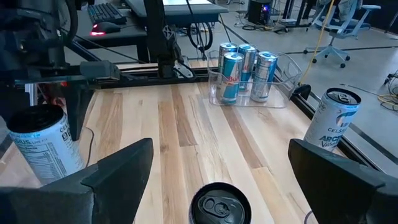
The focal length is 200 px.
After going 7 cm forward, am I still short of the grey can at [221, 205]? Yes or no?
No.
